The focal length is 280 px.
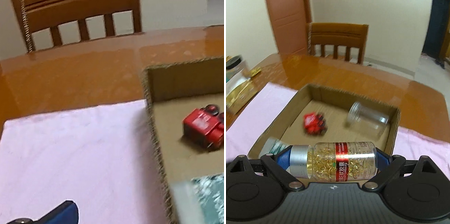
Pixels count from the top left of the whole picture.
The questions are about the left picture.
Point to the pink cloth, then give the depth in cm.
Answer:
(73,165), 34.6 cm

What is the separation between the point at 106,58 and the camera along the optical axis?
0.541 m

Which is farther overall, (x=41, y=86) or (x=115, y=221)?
(x=41, y=86)

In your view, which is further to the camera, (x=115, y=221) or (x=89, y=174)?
(x=89, y=174)

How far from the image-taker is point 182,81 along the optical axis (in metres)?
0.376

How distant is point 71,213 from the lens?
0.131 meters

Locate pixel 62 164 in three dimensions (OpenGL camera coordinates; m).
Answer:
(-0.066, -0.067, -0.349)

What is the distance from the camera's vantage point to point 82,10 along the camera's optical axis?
787mm

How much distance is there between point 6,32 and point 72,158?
2071mm

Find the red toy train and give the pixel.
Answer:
[210,127]

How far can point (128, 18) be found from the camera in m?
2.103

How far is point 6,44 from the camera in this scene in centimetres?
217.8

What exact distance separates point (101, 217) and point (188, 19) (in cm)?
210.3

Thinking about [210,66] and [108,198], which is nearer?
[108,198]

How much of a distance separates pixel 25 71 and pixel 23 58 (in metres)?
0.072

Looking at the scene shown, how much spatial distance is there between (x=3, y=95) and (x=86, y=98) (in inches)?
7.27

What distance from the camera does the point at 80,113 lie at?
1.380 ft

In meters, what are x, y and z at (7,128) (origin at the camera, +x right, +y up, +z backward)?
(-0.173, -0.024, -0.429)

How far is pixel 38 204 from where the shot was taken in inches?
12.20
